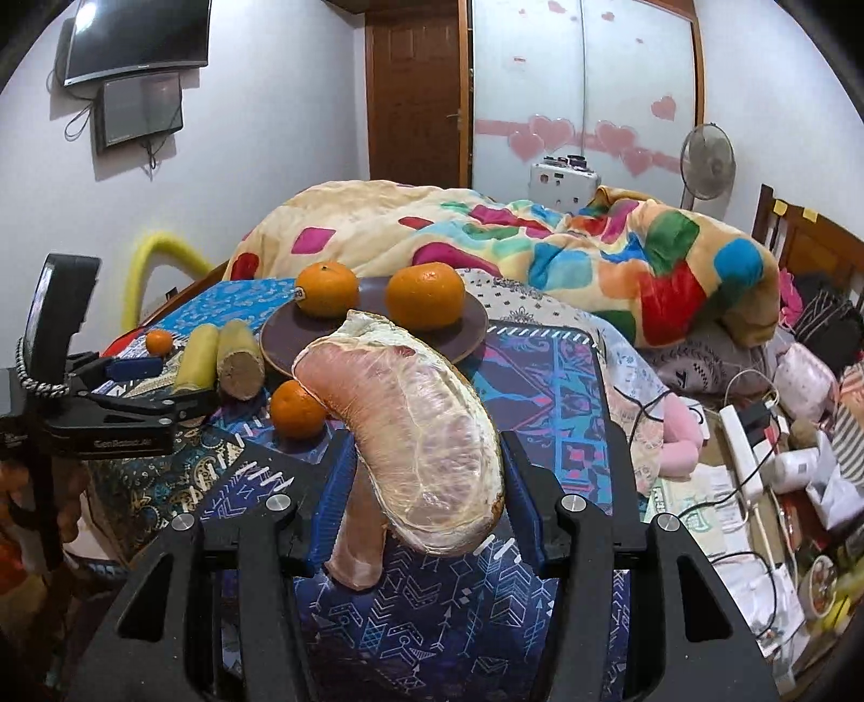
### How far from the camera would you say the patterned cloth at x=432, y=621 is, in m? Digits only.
0.111

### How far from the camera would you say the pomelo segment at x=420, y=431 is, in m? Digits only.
0.112

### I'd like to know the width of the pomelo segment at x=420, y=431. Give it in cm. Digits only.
4.8

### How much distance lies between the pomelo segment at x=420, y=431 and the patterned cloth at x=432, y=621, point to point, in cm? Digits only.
8.8

